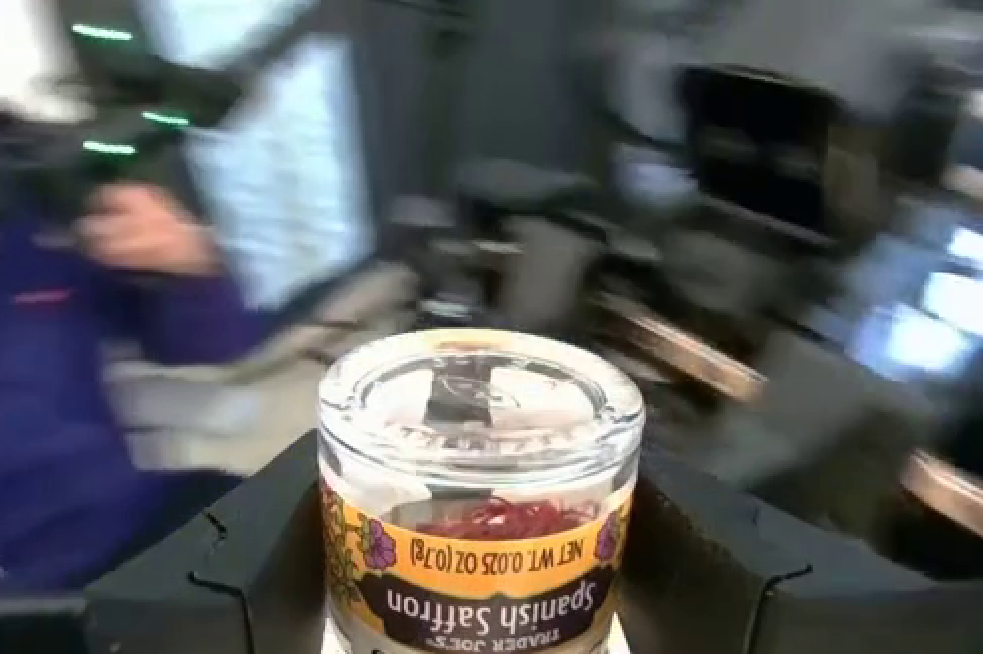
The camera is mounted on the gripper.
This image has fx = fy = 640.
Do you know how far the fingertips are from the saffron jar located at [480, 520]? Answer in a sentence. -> The gap between the jaw tips and the saffron jar located at [480, 520] is about 4.0 cm.
